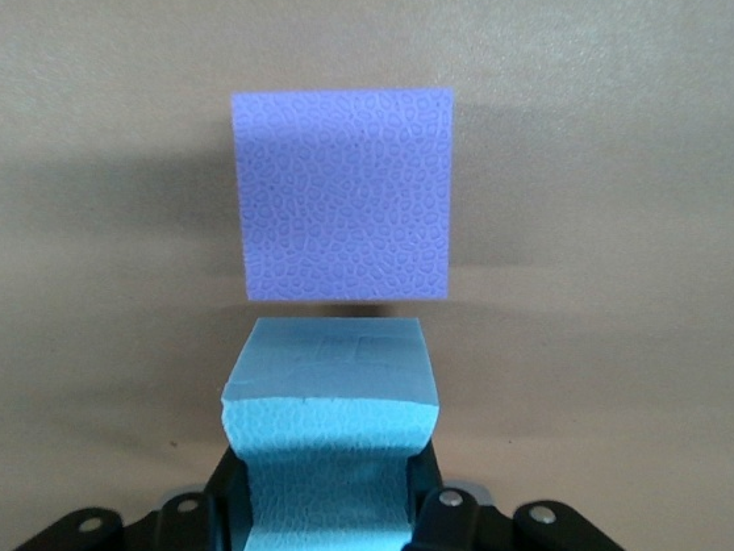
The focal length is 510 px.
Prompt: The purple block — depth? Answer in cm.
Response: Approximately 14.1cm.

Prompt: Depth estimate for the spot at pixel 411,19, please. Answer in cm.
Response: Approximately 18.3cm.

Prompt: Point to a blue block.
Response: 325,453

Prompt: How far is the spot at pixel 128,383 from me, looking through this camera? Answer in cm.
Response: It's about 23.0cm away.

